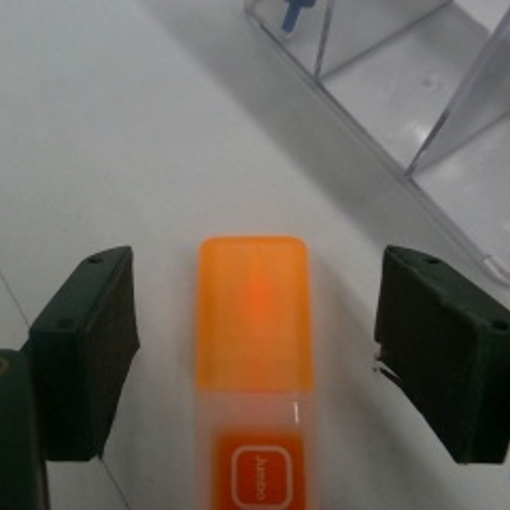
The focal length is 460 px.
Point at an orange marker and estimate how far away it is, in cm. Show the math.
Location: (256, 366)
Opposite edges: (196, 374), (311, 374)
Size in the image = 311 − 196 = 115 px
True size ≈ 2.5 cm
Depth = focal length × true size ÷ size in the image = 460 × 2.5 ÷ 115 = 10.0 cm
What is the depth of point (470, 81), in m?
0.095
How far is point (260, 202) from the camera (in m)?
0.133
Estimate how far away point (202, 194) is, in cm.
13.5
